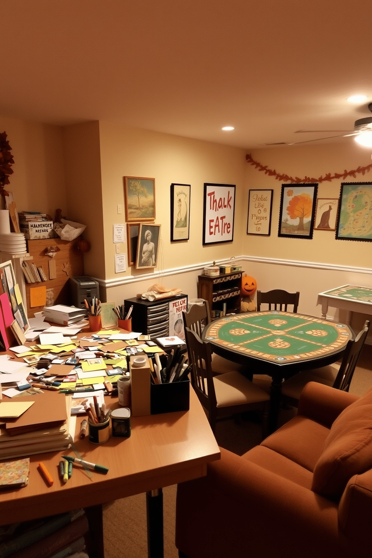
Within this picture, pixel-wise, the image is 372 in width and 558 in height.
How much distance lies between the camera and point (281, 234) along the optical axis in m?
5.25

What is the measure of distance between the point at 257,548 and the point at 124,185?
10.5 ft

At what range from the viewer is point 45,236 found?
11.6 feet

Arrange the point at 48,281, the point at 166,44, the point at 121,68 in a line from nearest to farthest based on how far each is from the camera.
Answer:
the point at 166,44 < the point at 121,68 < the point at 48,281

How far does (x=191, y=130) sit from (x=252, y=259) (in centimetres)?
234

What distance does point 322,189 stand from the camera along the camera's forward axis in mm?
4785

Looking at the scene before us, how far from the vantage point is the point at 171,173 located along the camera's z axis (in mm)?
4262

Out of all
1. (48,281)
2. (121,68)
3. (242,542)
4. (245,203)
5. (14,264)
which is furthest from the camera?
(245,203)

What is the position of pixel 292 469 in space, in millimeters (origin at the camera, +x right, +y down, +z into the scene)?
(507, 907, 1742)

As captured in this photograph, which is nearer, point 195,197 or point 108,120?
point 108,120

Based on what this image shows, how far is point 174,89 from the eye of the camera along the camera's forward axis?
7.88ft

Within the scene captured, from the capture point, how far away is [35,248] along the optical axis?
341 cm

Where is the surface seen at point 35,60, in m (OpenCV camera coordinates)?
(-0.80, -1.16, 1.94)

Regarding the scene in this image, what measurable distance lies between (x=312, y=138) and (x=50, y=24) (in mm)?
3513

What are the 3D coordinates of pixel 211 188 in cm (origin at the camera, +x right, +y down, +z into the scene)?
(34, -121, 488)

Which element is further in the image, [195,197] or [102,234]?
[195,197]

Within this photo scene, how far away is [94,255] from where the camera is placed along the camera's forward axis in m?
3.78

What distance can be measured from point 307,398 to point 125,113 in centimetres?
263

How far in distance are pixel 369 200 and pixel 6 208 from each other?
4.02 m

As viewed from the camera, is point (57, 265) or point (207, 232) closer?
point (57, 265)

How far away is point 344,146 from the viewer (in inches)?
179

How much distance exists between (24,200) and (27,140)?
0.57 meters

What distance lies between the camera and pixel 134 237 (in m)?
3.94
